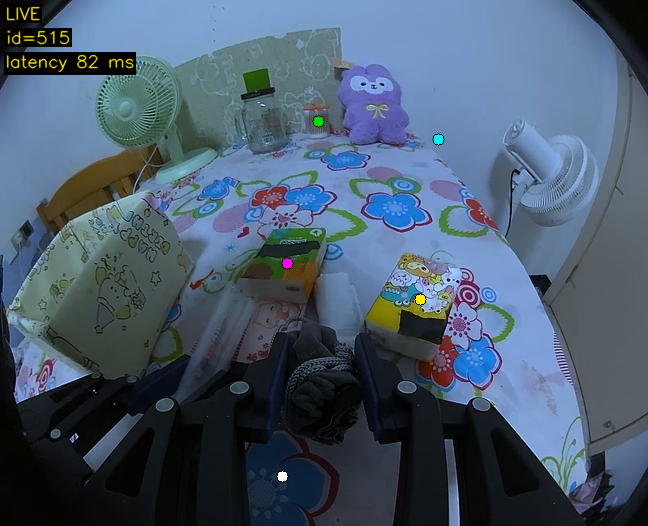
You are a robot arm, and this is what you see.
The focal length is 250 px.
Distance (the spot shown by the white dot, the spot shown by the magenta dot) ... 0.149 meters
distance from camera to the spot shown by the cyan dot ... 0.544 meters
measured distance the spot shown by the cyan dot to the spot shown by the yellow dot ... 0.602 meters
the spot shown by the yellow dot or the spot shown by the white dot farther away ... the spot shown by the yellow dot
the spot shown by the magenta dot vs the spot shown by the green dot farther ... the spot shown by the green dot
